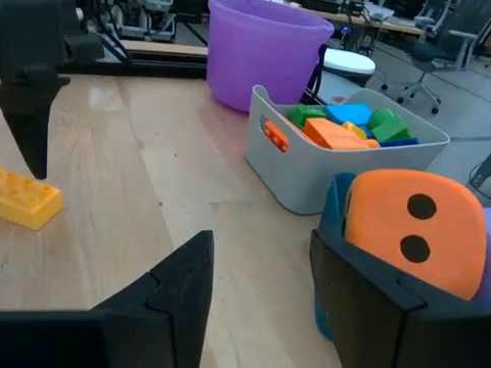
Measured against the claw, the orange dotted die lies right.
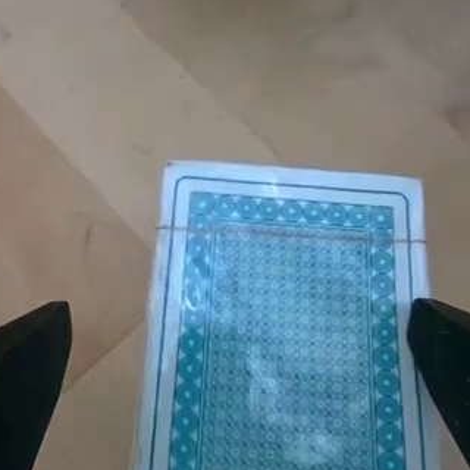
Measured against the claw, the teal-backed card deck at pixel (287,337) lies right.
